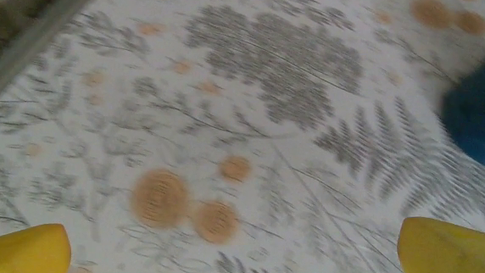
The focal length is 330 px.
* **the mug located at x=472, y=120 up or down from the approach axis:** down
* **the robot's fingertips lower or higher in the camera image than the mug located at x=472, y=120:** lower
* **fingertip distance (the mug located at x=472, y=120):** 9.2 inches
